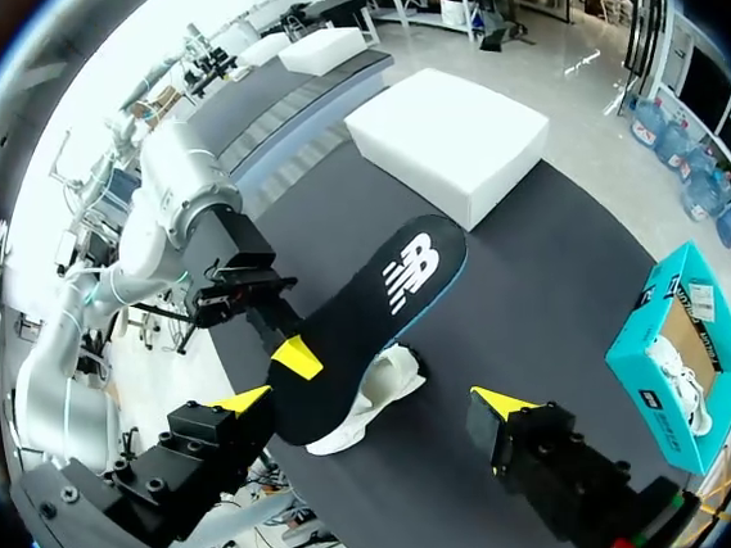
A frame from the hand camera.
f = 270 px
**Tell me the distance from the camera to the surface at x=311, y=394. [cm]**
approx. 21.9 centimeters

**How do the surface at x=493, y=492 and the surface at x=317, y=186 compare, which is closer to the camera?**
the surface at x=493, y=492

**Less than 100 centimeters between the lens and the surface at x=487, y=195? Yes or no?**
yes

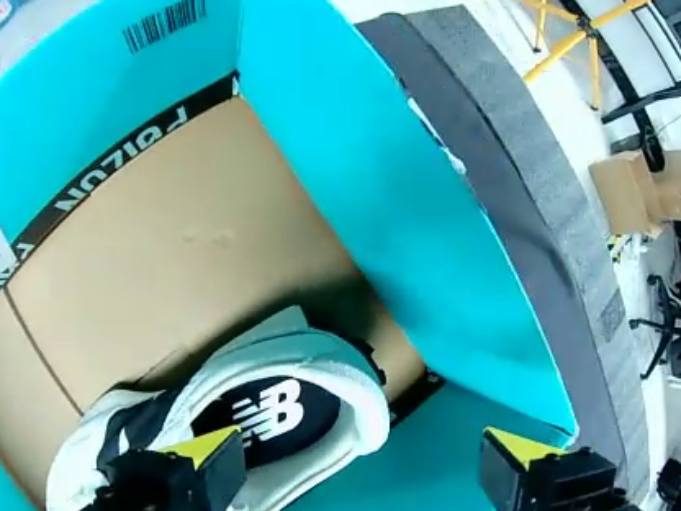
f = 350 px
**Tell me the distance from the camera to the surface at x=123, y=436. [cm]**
approx. 15.0 centimeters

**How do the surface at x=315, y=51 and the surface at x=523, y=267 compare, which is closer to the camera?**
the surface at x=315, y=51

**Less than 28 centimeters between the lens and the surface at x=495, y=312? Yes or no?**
yes

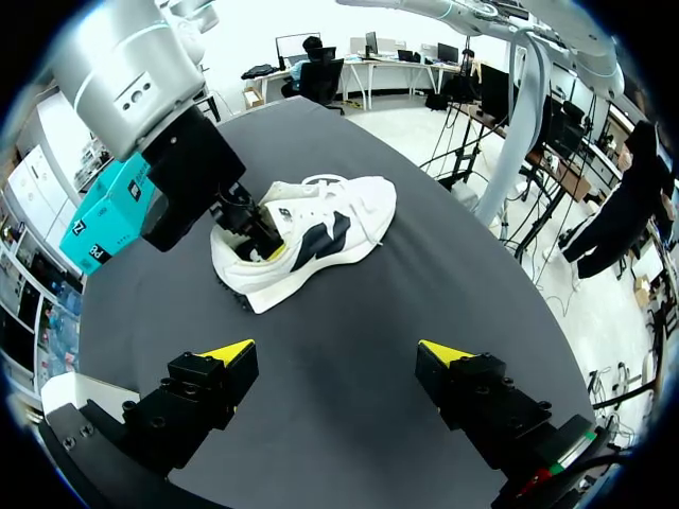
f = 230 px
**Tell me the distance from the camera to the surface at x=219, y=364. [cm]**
approx. 7.1 centimeters

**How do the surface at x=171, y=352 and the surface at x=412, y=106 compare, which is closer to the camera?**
the surface at x=171, y=352

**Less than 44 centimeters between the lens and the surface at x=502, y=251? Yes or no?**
yes

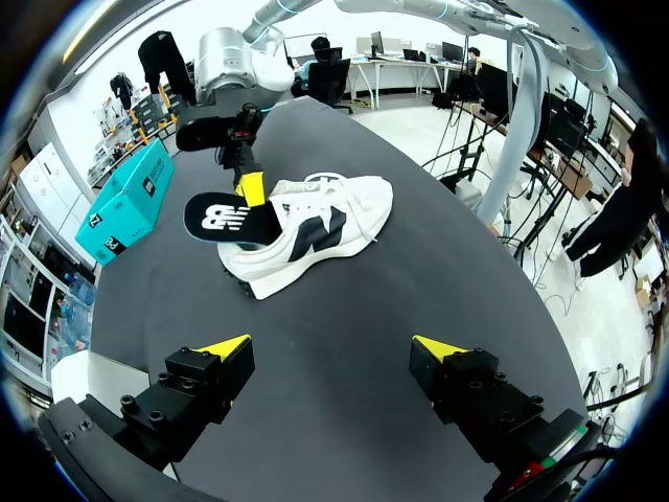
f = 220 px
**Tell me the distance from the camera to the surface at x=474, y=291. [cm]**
approx. 27.8 centimeters

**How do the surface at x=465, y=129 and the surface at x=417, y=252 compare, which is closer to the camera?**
the surface at x=417, y=252

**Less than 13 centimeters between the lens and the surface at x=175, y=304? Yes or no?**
no

